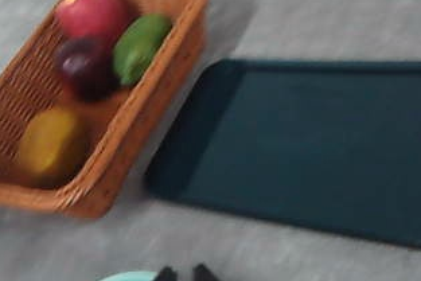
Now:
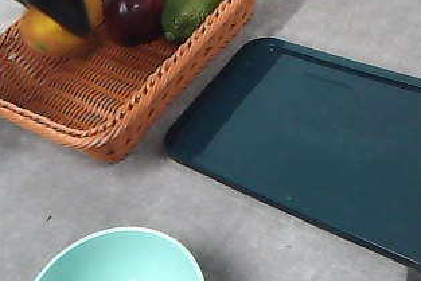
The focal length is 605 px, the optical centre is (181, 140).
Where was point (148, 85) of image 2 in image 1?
[110, 132]
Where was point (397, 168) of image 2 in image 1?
[377, 153]
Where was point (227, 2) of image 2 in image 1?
[172, 35]
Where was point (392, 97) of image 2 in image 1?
[356, 85]
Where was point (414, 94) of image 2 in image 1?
[377, 77]
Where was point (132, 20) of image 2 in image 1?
[86, 75]
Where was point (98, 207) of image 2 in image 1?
[92, 266]
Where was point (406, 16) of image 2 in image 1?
[353, 6]
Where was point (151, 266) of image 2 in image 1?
out of view
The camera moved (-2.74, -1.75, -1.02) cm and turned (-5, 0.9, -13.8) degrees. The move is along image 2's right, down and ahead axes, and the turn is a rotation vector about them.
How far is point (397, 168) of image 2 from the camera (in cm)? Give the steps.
Match in image 1: (377, 153)
Lens distortion: small
Corrected for the turn = (377, 153) rotated by (5, -0.9, 13.8) degrees = (364, 146)
Disparity in x = 364 - 397 = -33 px
Pixels from centre = 364 - 181 = 183 px
Depth = (focal length * move right - pixels from centre * move ahead) / disparity = (605 * (-2.74) - 183 * (-1.02)) / (-33) = (-1657.7 - (-186.66)) / (-33) = -1471.04 / (-33) = 44.6 cm
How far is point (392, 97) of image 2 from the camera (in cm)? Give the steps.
Match in image 1: (356, 85)
Lens distortion: small
Corrected for the turn = (356, 85) rotated by (5, -0.9, 13.8) degrees = (362, 75)
Disparity in x = 362 - 392 = -30 px
Pixels from centre = 362 - 181 = 181 px
Depth = (focal length * move right - pixels from centre * move ahead) / disparity = (605 * (-2.74) - 181 * (-1.02)) / (-30) = (-1657.7 - (-184.62)) / (-30) = -1473.08 / (-30) = 49.1 cm
